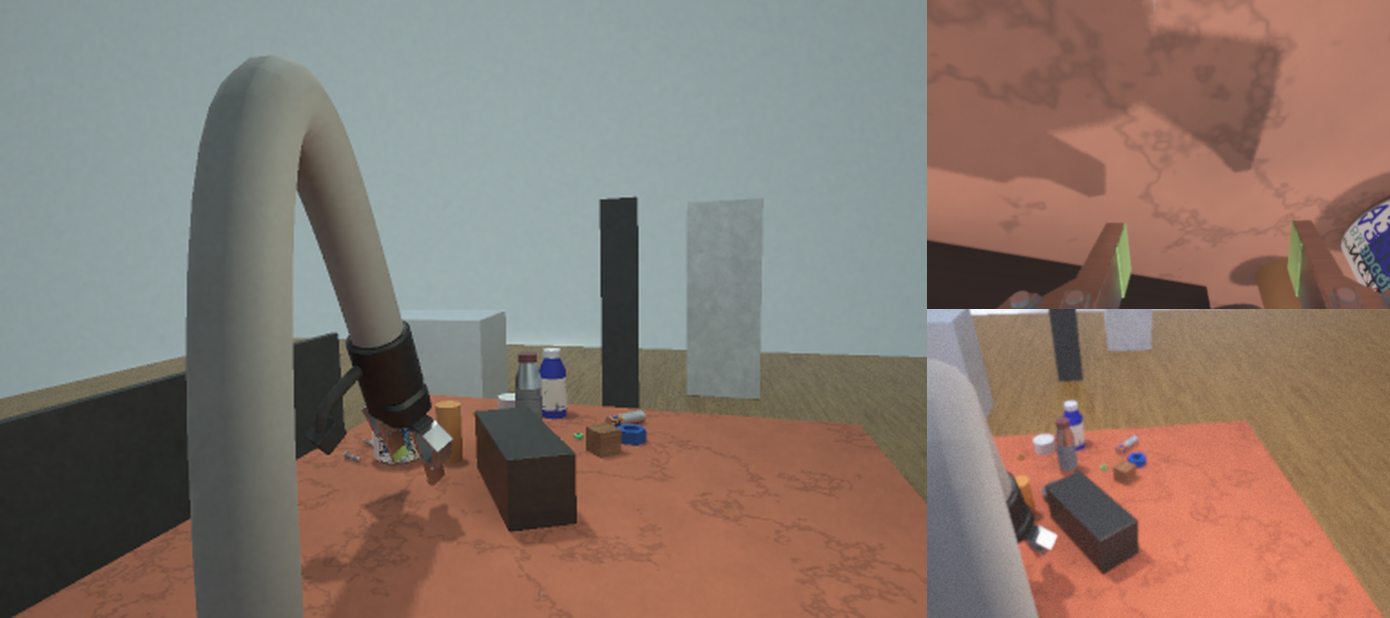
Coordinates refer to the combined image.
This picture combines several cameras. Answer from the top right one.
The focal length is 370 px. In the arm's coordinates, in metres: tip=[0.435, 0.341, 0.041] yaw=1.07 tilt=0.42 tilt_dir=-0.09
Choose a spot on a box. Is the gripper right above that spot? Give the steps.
Box: at (964, 284)
Going straight down, the gripper lands at: (1193, 174)
Error right in the picture ≈ -0.107 m
Error up in the picture ≈ -0.029 m
Picture right, in the arm's axes = (cos(yaw), sin(yaw)) = (cos(1.07), sin(1.07)) = (0.480, 0.877)
Picture up, in the arm's axes = (-sin(yaw), cos(yaw)) = (-0.877, 0.480)
Move = error right × picture right + error up × picture up = -0.107 × (0.480, 0.877) + (-0.029) × (-0.877, 0.480) = (-0.026, -0.108) m
Target = tip + move = (0.435, 0.341) + (-0.026, -0.108) = (0.409, 0.233) m
Length of the move = √((-0.026)² + (-0.108)²) = 0.111 m
Lined up (within 0.02 m)? 0.111 ≥ 0.02, so no
